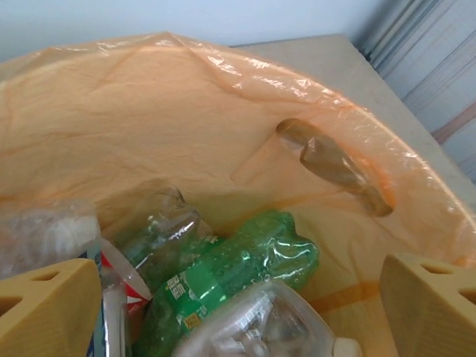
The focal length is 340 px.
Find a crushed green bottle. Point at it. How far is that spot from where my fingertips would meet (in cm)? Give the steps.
Where the fingertips would meet: pixel (237, 270), depth: about 9.4 cm
Crushed green bottle: pixel (242, 274), depth: about 22.4 cm
Ahead = object depth - fingertip depth = 22.4 - 9.4 = 13.0 cm
Right of the fingertips: about 0.5 cm
Down from the fingertips: about 5.0 cm
Total distance = sqrt(ahead^2 + right^2 + down^2) = sqrt(13.0^2 + 0.5^2 + 5.0^2) = 13.9 cm
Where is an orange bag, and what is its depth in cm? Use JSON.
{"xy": [133, 131], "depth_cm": 21.0}
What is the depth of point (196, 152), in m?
0.244
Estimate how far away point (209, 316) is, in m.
0.194
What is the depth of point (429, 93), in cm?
77.4
